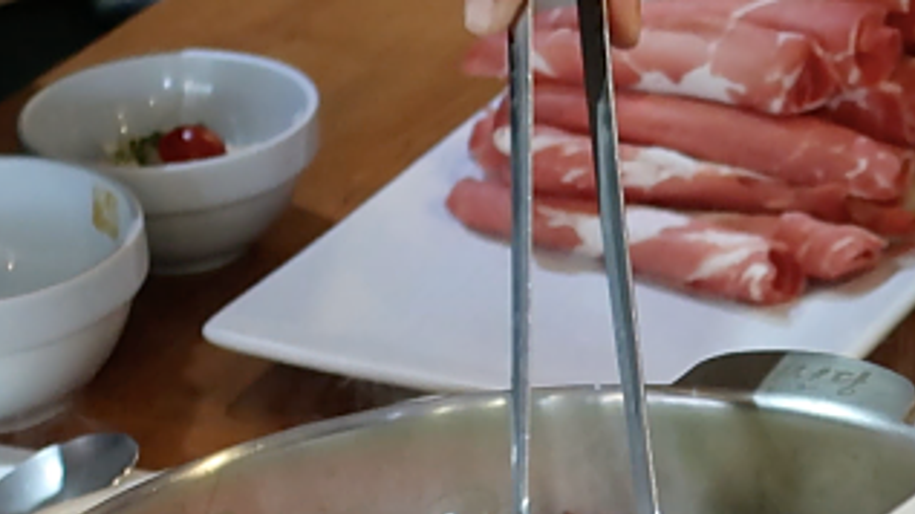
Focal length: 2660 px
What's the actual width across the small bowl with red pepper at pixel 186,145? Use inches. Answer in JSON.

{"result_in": 4.0}

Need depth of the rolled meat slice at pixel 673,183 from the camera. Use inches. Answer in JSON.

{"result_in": 35.0}

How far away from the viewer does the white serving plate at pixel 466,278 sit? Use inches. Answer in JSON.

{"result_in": 34.6}

